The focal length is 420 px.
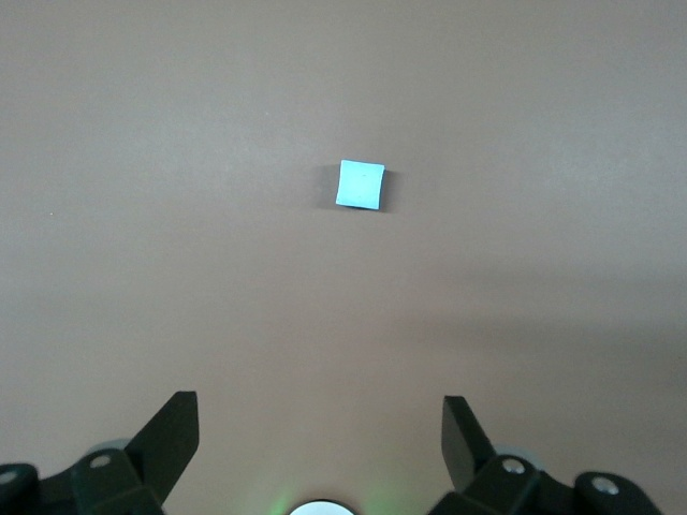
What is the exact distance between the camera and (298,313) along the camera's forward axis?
2.183ft

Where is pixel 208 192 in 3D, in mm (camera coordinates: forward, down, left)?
(644, -108, 214)

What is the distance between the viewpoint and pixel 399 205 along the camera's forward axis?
634 mm

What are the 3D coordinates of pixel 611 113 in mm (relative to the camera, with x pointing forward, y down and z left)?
(599, -217, -385)

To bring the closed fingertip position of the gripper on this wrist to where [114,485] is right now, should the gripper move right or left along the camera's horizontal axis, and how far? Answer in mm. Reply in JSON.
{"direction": "left", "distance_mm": 44}

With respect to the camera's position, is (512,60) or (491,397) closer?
(512,60)

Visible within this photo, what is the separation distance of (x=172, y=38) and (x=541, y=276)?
2.176 feet

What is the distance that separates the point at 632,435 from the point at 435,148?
55.9 cm

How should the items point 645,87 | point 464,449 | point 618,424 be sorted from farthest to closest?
point 618,424 > point 645,87 > point 464,449

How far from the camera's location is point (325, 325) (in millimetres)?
666

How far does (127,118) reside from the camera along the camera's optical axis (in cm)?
63.3

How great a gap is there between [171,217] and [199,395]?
29.8cm

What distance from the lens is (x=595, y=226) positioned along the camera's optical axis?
0.623 metres

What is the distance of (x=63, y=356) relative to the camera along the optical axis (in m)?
0.696

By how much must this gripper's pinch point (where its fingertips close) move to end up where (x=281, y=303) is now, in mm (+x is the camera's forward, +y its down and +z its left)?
(500, 3, 93)

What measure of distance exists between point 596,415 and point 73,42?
99.9 centimetres

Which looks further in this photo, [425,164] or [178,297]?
[178,297]

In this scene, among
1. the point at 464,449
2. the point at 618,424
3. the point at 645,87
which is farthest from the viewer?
the point at 618,424

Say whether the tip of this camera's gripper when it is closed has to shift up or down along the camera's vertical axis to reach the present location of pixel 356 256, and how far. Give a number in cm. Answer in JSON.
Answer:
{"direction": "up", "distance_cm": 7.0}

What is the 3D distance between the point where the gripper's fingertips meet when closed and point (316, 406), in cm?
55.3

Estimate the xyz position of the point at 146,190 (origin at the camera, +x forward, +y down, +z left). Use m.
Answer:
(0.648, -0.112, 0.314)

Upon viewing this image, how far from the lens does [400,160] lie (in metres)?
0.624

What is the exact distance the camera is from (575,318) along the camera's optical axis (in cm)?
64.4

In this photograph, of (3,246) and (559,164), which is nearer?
(559,164)

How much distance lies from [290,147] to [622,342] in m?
0.598

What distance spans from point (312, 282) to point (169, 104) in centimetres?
34.9

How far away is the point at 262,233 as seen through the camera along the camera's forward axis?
2.131 ft
